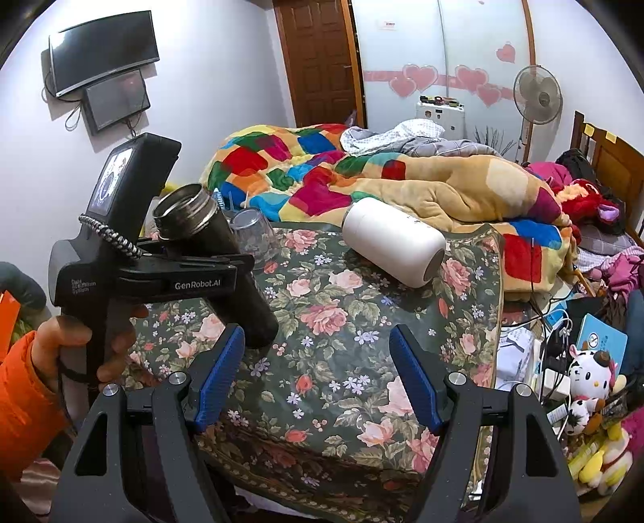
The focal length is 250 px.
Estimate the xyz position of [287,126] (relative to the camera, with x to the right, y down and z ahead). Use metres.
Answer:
(-0.321, -1.687, 2.661)

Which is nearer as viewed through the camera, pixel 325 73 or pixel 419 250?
pixel 419 250

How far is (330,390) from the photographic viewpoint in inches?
9.84

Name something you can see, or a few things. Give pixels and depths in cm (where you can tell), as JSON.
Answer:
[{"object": "clear glass", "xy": [255, 237]}, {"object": "floral tablecloth", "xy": [342, 321], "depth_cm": 30.9}, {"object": "white flask", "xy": [394, 245], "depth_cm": 29.1}]

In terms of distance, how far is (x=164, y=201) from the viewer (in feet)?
0.591

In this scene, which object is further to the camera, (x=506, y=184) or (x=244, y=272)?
(x=506, y=184)

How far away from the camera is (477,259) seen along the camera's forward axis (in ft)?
1.233

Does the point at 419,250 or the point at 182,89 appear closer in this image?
the point at 419,250

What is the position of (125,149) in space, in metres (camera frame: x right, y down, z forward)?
(-0.119, -0.073, 0.110)

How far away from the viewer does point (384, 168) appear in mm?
735

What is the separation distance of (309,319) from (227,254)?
0.510ft

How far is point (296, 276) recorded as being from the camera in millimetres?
378

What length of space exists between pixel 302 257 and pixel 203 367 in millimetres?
327

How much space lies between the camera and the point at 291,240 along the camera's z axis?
1.440 ft

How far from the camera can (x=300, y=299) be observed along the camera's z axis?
0.346m

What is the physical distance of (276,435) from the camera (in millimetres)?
222

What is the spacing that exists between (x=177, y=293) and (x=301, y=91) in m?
2.961

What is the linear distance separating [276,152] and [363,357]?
868 millimetres
